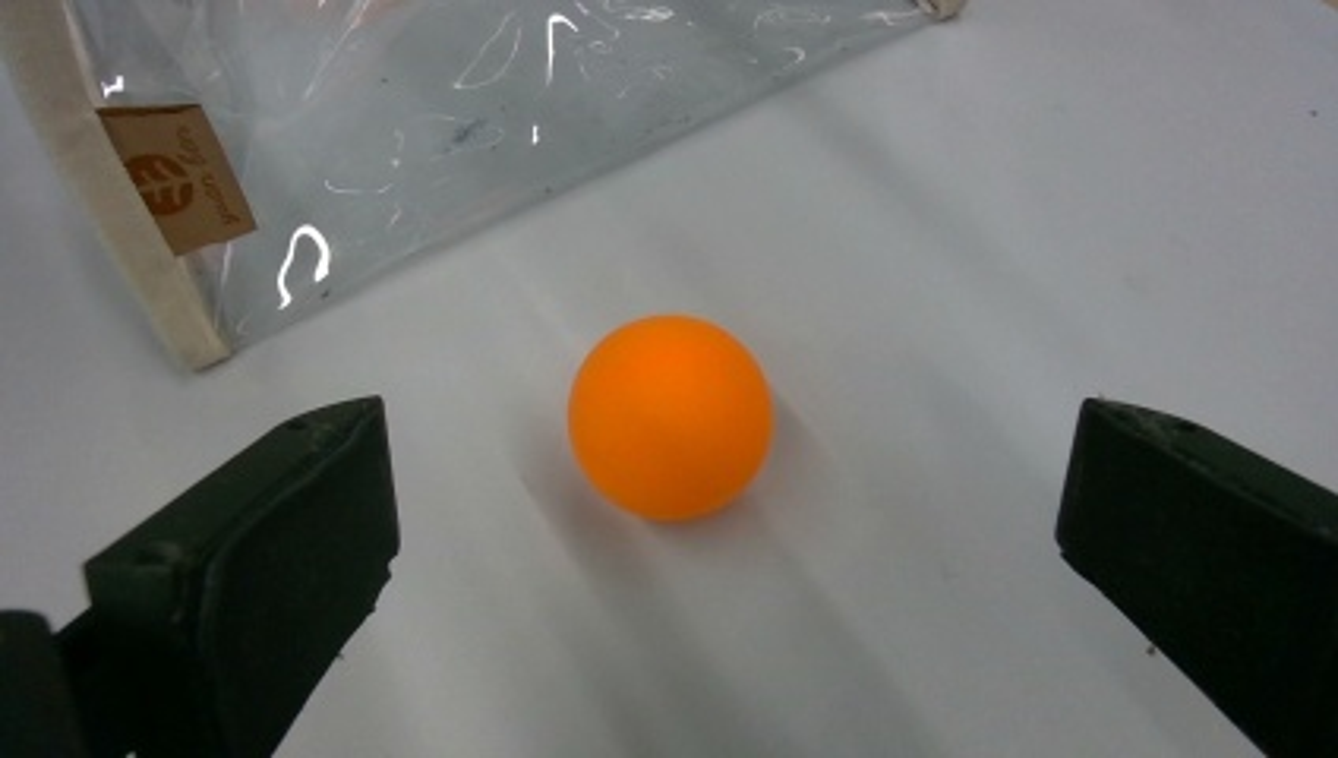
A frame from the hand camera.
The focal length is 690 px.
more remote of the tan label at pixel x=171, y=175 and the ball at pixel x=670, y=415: The tan label
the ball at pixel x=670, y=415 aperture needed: 38 mm
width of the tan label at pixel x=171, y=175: 18 mm
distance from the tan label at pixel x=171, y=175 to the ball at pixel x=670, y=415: 117 mm
